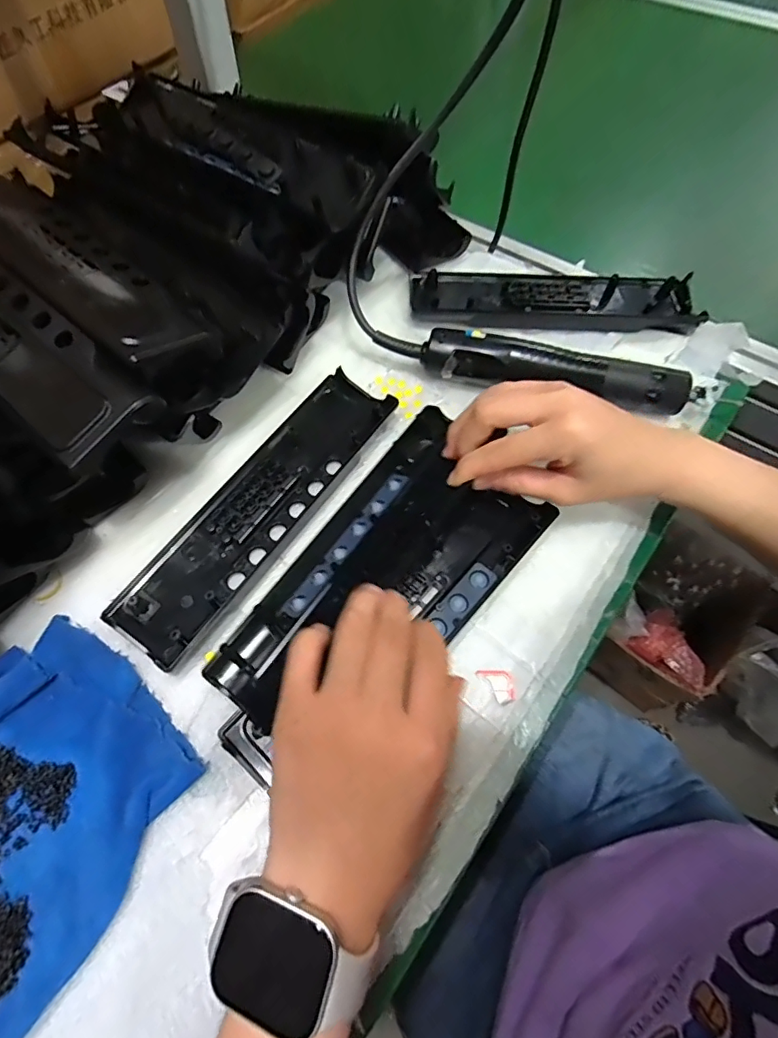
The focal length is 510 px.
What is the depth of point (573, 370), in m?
0.385
